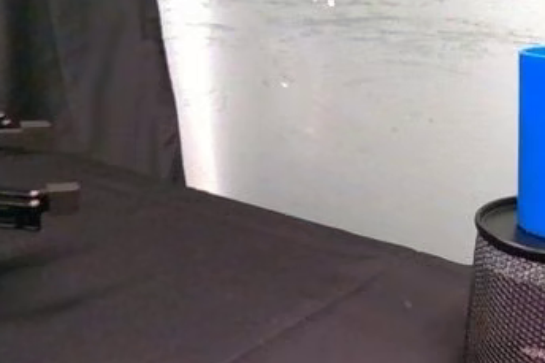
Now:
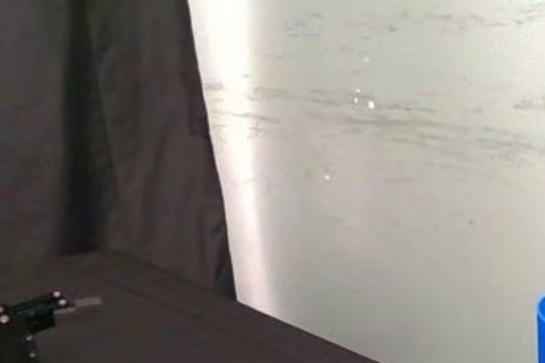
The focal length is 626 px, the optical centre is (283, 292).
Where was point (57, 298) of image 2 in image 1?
[1, 119]
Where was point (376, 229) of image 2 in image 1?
[334, 136]
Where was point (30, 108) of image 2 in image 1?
out of view
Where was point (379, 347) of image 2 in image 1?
hidden
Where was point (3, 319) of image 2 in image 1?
out of view
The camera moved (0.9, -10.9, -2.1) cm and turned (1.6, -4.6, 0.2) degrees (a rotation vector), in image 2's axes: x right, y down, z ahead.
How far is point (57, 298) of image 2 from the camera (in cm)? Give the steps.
Same point in image 1: (1, 119)
Lens distortion: small
Corrected for the turn = (1, 119) rotated by (-1.6, 4.6, -0.2) degrees = (61, 144)
Shift in y = 144 - 298 = -154 px
Pixels from centre = 144 - 292 = -148 px
Depth = (focal length * move down - pixels from centre * move ahead) / shift = (626 * (-10.9) - (-148) * (-2.1)) / (-154) = (-6823.4 - 310.8) / (-154) = -7134.2 / (-154) = 46.3 cm
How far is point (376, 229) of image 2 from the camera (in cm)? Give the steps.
Same point in image 1: (334, 136)
Lens distortion: small
Corrected for the turn = (334, 136) rotated by (-1.6, 4.6, -0.2) degrees = (384, 153)
Shift in y = 153 - 229 = -76 px
Pixels from centre = 153 - 292 = -139 px
Depth = (focal length * move down - pixels from centre * move ahead) / shift = (626 * (-10.9) - (-139) * (-2.1)) / (-76) = (-6823.4 - 291.9) / (-76) = -7115.3 / (-76) = 93.6 cm
